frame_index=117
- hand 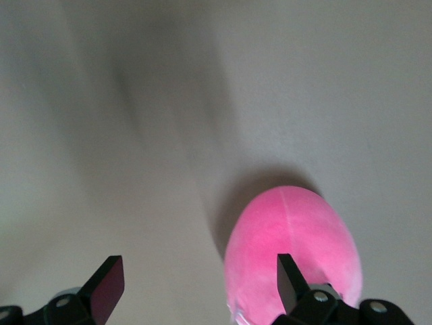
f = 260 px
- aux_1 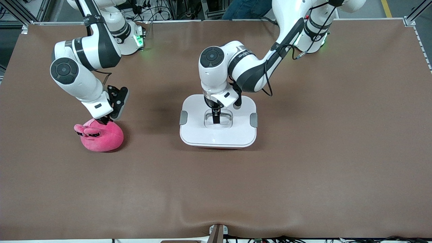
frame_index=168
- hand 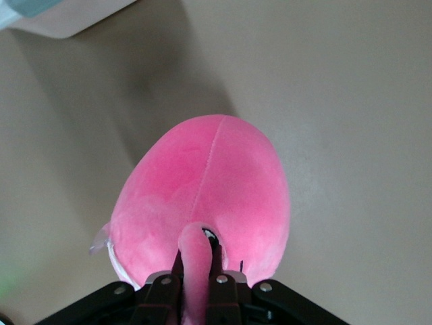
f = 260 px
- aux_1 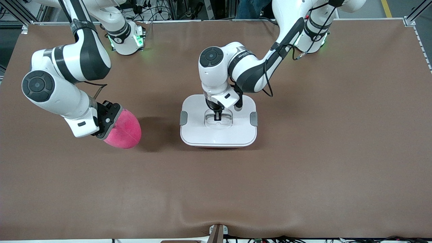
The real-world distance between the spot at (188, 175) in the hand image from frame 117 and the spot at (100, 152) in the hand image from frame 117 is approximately 12.6cm.
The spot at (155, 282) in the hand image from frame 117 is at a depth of 40.2cm.
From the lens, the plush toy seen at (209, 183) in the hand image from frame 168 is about 18.8cm away.
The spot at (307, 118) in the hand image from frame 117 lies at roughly 32.9cm from the camera.
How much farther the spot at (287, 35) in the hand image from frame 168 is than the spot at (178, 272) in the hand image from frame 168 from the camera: 24.2cm.
